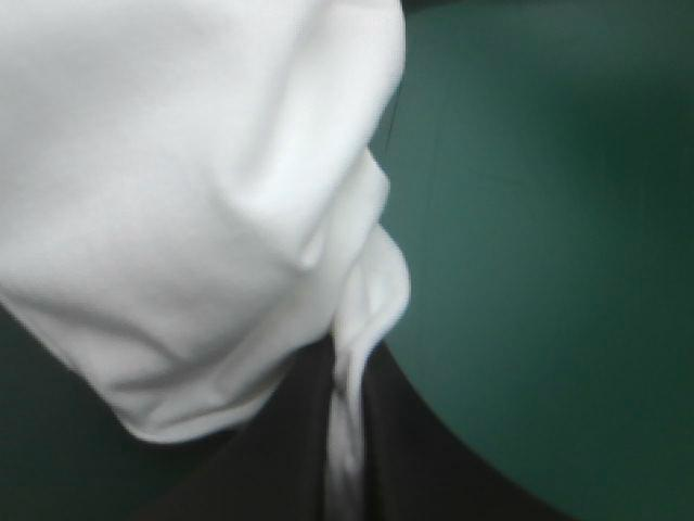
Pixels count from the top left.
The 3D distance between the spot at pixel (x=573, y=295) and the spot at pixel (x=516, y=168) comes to 37 mm.
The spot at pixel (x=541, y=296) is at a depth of 138 mm.
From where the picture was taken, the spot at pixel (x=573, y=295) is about 141 mm away.
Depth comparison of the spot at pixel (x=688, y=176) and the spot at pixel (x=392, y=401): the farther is the spot at pixel (x=688, y=176).
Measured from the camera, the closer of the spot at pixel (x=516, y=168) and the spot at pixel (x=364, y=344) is the spot at pixel (x=364, y=344).
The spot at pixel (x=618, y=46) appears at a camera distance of 166 mm.
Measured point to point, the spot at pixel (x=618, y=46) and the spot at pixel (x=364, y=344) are 127 mm apart.
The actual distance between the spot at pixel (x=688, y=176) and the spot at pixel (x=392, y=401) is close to 126 mm.
